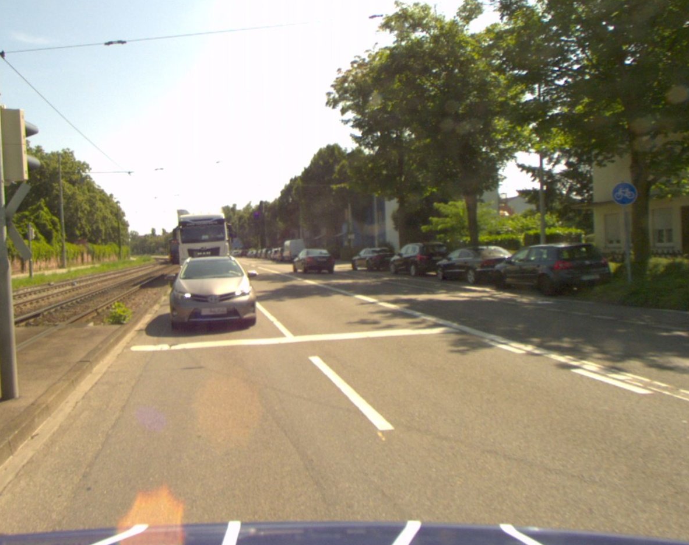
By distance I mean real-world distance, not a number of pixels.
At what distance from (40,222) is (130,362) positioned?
45.1m

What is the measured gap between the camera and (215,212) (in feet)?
83.7

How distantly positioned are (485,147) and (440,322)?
16844mm

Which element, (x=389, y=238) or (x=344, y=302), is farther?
(x=389, y=238)

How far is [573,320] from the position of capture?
1200 cm

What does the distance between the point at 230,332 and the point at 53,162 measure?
65.4 metres

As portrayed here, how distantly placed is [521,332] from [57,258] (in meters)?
48.6

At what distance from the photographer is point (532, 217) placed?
47.7 meters

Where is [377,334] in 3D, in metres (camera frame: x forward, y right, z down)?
(10.14, 0.48, 1.12)

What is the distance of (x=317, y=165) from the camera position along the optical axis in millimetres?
62429

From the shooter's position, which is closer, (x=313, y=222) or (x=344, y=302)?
(x=344, y=302)

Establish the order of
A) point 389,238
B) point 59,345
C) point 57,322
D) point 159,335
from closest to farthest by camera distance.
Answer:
point 59,345
point 159,335
point 57,322
point 389,238

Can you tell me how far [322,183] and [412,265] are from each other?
36.6 m

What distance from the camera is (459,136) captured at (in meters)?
24.8

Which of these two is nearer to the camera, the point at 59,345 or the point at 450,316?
the point at 59,345

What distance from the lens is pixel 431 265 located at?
86.2 feet

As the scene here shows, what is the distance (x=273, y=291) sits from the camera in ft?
64.3

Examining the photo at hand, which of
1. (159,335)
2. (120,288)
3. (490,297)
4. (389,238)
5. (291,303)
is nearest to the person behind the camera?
(159,335)

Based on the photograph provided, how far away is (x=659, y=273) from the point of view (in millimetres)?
16865

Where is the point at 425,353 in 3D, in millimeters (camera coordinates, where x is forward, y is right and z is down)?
(8411, 1102, 1198)

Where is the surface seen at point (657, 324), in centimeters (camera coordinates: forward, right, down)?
(1155, 569, 96)

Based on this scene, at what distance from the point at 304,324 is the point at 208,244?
49.0 ft

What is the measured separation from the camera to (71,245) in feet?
173
